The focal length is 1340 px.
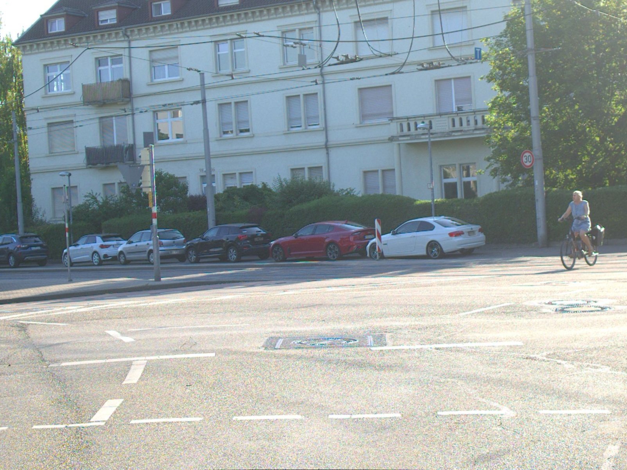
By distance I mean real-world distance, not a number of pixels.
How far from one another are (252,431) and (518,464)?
78.0 inches

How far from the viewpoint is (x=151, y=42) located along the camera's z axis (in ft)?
255

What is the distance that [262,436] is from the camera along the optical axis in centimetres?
876

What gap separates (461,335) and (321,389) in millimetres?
3991

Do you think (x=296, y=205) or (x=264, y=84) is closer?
(x=296, y=205)

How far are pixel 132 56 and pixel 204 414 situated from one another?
7058 cm

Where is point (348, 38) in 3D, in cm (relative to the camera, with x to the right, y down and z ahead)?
(188, -1036, 7121)

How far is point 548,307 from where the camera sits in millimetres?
17309

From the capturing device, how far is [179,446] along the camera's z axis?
846cm

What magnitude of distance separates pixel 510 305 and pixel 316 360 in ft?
18.2

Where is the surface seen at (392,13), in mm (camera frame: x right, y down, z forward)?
(4085, -11452, 69892)

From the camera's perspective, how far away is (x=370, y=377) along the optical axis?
11.6 m

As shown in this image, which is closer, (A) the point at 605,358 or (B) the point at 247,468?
(B) the point at 247,468

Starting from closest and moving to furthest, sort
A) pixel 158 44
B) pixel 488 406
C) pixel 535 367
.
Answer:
pixel 488 406 < pixel 535 367 < pixel 158 44

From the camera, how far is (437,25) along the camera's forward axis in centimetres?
6872

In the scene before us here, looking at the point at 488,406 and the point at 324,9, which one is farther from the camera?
the point at 324,9

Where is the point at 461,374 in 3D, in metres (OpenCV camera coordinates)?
(1.27, 1.19, 11.56)

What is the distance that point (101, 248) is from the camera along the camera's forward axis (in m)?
60.7

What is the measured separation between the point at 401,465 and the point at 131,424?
7.58ft

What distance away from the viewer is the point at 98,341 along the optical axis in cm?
1520

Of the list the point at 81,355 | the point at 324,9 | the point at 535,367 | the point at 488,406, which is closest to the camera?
the point at 488,406

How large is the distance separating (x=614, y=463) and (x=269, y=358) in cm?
559

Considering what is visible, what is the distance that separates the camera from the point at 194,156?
76.4 meters
